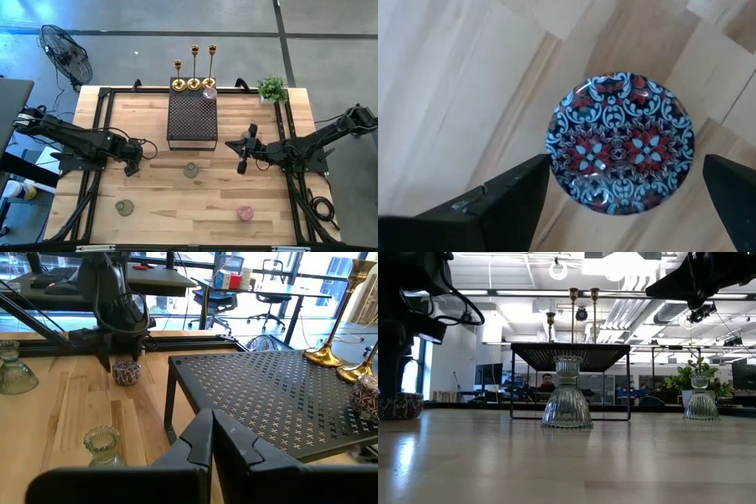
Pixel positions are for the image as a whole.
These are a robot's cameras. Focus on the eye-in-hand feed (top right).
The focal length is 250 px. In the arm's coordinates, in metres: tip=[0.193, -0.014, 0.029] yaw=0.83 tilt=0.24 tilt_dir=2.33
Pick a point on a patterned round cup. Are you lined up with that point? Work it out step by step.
Patterned round cup: pixel (620, 143)
Where the gripper would land: (626, 169)
Error right in the image ≈ -0.003 m
Error up in the image ≈ 0.012 m
Image right, in the arm's axes = (cos(yaw), sin(yaw)) = (cos(0.83), sin(0.83)) = (0.675, 0.738)
Image up, in the arm's axes = (-sin(yaw), cos(yaw)) = (-0.738, 0.675)
Move = error right · image right + error up · image up = -0.003 · (0.675, 0.738) + 0.012 · (-0.738, 0.675) = (-0.011, 0.006) m
Target = tip + move = (0.193, -0.014) + (-0.011, 0.006) = (0.182, -0.008) m
Distance to move = √((-0.011)² + 0.006²) = 0.013 m
Lined up (within 0.02 m)? 0.013 < 0.02, so yes
